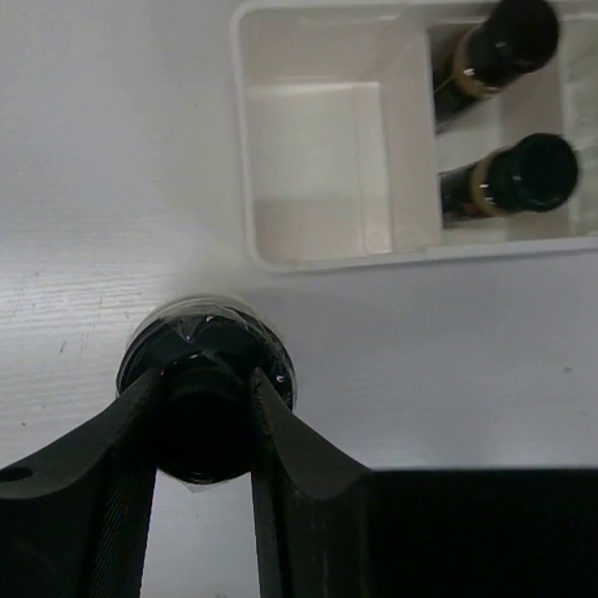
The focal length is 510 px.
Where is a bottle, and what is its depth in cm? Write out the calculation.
Location: (532, 176)
Edges: (505, 148), (513, 214)
Apparent span = sqrt((513 - 505)^2 + (214 - 148)^2) = 66 px
Actual span ≈ 3.5 cm
Depth = focal length * actual span / apparent span = 510 * 3.5 / 66 = 27.0 cm
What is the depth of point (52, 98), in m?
0.35
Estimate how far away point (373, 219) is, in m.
0.36
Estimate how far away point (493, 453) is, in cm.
38.1
